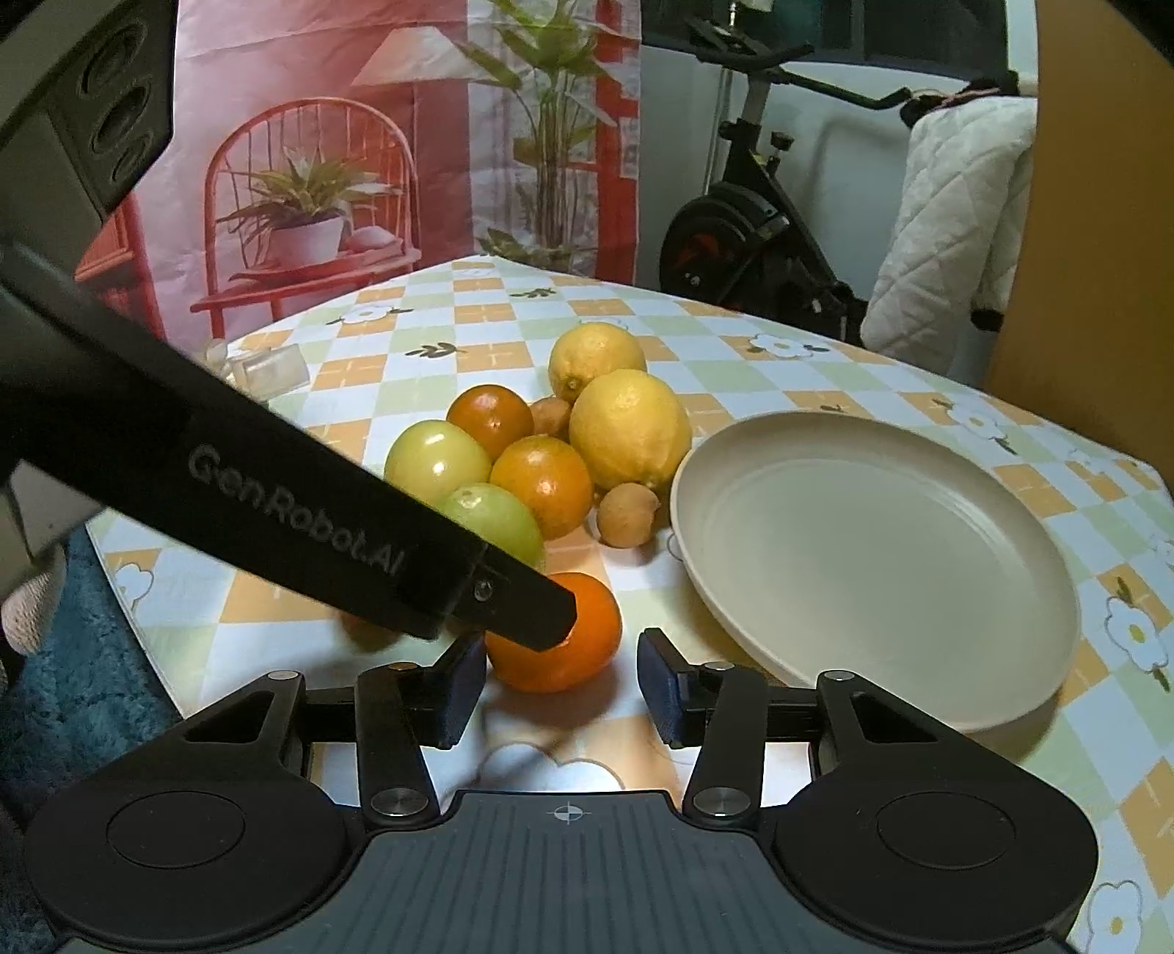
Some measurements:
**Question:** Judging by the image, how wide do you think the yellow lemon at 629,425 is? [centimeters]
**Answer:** About 5.5 cm

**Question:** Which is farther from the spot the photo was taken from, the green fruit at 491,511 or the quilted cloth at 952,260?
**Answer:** The quilted cloth

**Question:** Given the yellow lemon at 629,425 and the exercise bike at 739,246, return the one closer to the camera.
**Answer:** The yellow lemon

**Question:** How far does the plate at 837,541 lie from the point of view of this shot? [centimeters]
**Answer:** About 22.5 cm

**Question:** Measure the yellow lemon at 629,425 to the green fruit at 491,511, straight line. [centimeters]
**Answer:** About 7.9 cm

